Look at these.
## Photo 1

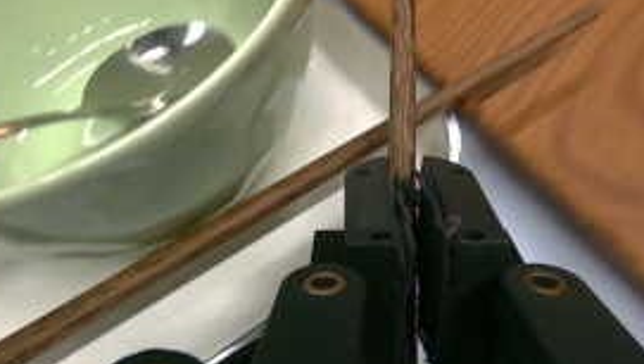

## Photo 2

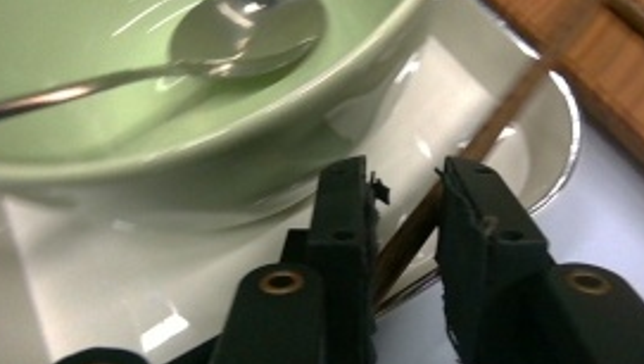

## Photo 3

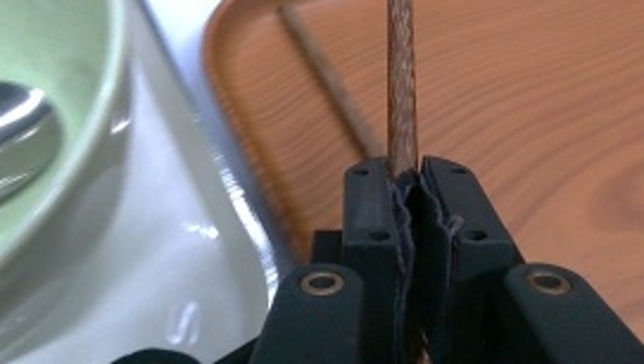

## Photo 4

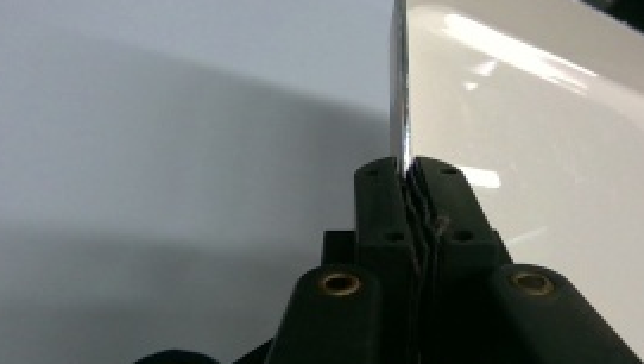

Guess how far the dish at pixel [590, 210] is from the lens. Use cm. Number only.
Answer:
20.1
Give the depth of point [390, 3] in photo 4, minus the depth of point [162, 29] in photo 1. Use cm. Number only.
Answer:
17.4
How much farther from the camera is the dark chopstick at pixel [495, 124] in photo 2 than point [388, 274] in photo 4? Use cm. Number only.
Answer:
6.2
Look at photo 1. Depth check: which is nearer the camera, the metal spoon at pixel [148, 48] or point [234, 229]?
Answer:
point [234, 229]
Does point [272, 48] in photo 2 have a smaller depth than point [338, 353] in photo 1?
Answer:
No.
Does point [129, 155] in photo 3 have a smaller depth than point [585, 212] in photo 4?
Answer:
Yes.
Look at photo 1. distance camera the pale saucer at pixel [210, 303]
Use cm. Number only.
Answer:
13.9
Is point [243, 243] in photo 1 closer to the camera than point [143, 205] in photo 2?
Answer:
No.
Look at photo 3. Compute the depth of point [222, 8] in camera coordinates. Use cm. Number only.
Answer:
16.6
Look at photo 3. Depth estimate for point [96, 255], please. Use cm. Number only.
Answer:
14.0
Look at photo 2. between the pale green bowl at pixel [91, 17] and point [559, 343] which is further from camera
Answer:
pale green bowl at pixel [91, 17]
